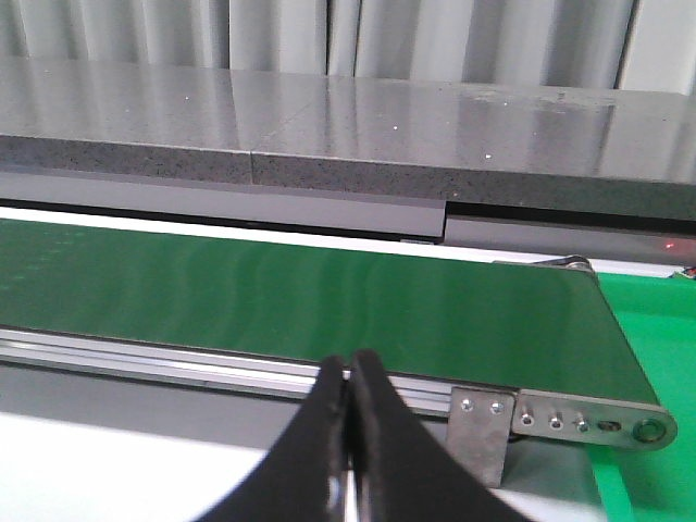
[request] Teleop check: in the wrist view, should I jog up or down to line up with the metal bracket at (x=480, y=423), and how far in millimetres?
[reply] Offset is 125 mm down.
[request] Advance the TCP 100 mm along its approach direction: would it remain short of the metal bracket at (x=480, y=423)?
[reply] yep
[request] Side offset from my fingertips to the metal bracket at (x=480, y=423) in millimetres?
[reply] Something like 71 mm right.
